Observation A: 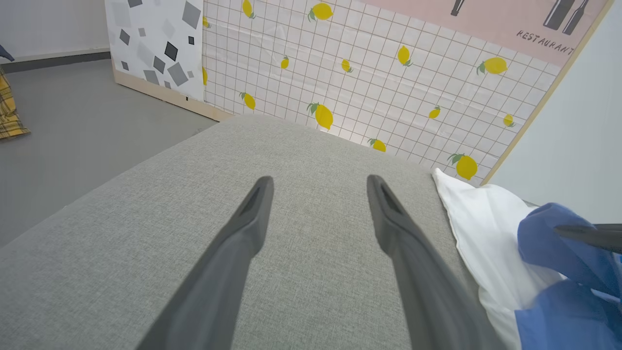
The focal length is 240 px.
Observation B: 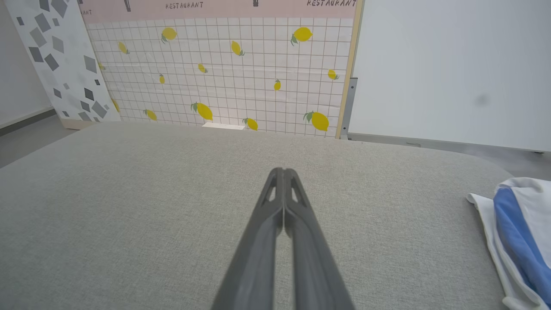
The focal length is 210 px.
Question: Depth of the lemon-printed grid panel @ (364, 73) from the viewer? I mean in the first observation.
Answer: 85.3 centimeters

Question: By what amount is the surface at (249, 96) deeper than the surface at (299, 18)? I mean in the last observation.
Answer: 20.1 centimeters

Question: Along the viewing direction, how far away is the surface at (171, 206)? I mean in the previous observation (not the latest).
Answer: 24.6 centimeters

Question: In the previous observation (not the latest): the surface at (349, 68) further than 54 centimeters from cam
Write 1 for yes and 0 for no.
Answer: 1

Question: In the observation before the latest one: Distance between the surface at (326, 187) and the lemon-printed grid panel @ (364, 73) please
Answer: 67.2 centimeters

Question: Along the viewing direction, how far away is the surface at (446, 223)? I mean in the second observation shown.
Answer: 28.2 centimeters

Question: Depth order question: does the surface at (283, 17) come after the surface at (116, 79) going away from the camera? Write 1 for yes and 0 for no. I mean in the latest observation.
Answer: 0

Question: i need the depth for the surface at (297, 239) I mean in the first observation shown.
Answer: 23.9 centimeters

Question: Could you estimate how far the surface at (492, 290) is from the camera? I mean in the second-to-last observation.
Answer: 23.2 centimeters

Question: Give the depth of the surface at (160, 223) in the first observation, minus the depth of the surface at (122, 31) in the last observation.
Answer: -73.9 centimeters

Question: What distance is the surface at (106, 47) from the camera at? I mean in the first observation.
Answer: 144.2 centimeters

